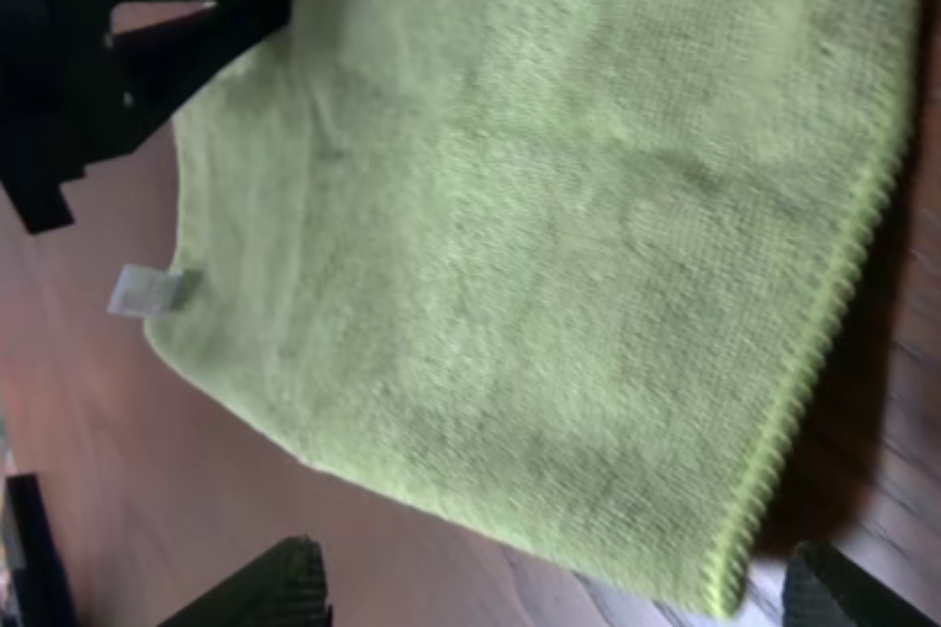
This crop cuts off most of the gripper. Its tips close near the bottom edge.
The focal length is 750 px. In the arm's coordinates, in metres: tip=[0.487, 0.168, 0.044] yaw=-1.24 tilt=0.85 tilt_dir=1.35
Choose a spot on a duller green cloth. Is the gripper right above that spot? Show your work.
Duller green cloth: at (542, 159)
Where the gripper would land: (725, 530)
Offset right in the image: about -0.054 m
Offset up in the image: about 0.070 m
Image right, in the arm's axes = (cos(yaw), sin(yaw)) = (cos(-1.24), sin(-1.24)) = (0.325, -0.946)
Image up, in the arm's axes = (-sin(yaw), cos(yaw)) = (0.946, 0.325)
Move = offset right * image right + offset up * image up = -0.054 * (0.325, -0.946) + 0.070 * (0.946, 0.325) = (0.049, 0.074) m
Target = tip + move = (0.487, 0.168) + (0.049, 0.074) = (0.536, 0.242) m
Length of the move = sqrt(0.049^2 + 0.074^2) = 0.089 m
Lined up (within 0.02 m)? 0.089 >= 0.02, so no
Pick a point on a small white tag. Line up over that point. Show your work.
Small white tag: at (145, 292)
Where the gripper would land: (725, 530)
Offset right in the image: about -0.286 m
Offset up in the image: about 0.043 m
Image right, in the arm's axes = (cos(yaw), sin(yaw)) = (cos(-1.24), sin(-1.24)) = (0.325, -0.946)
Image up, in the arm's axes = (-sin(yaw), cos(yaw)) = (0.946, 0.325)
Move = offset right * image right + offset up * image up = -0.286 * (0.325, -0.946) + 0.043 * (0.946, 0.325) = (-0.052, 0.285) m
Target = tip + move = (0.487, 0.168) + (-0.052, 0.285) = (0.435, 0.453) m
Length of the move = sqrt((-0.052)^2 + 0.285^2) = 0.290 m
Lined up already (within 0.02 m)? 0.290 >= 0.02, so no
